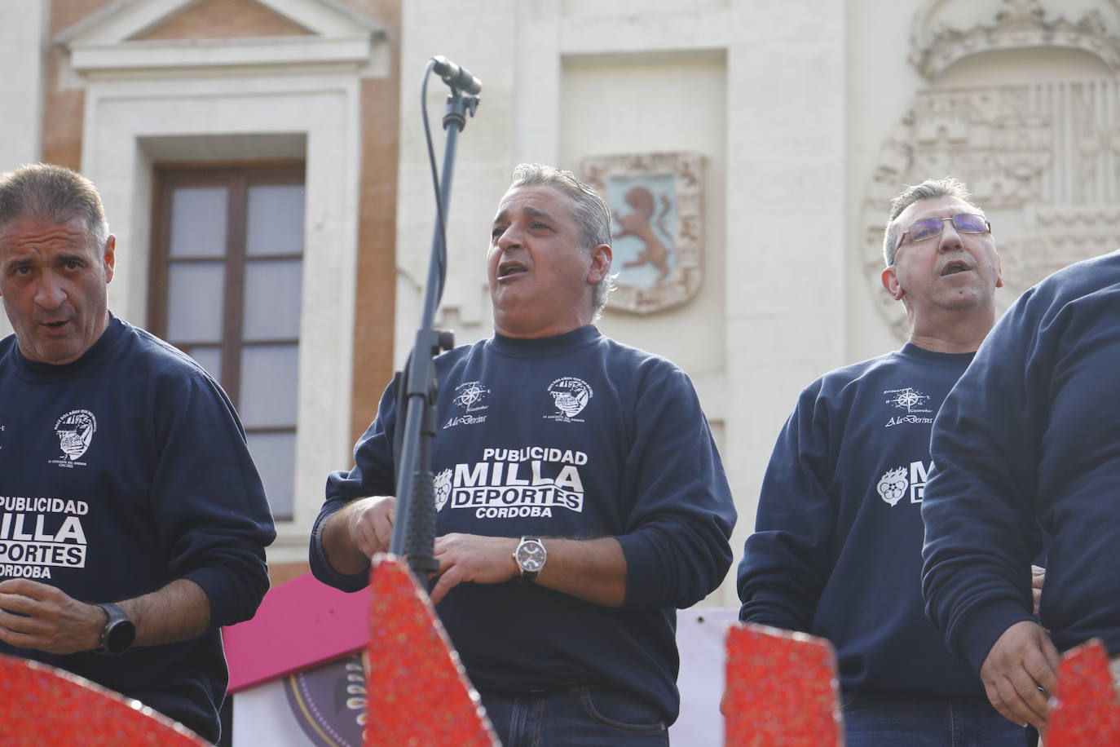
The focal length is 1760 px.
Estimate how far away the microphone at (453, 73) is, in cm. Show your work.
Edge pixels: (432, 60), (480, 92)
Actual size parallel to the image plane ~ 12.6 cm
Size in the image = sqrt((480 - 432)**2 + (92 - 60)**2) = 58 px
Depth = focal length * actual size / size in the image = 1760 * 12.6 / 58 = 382.3 cm
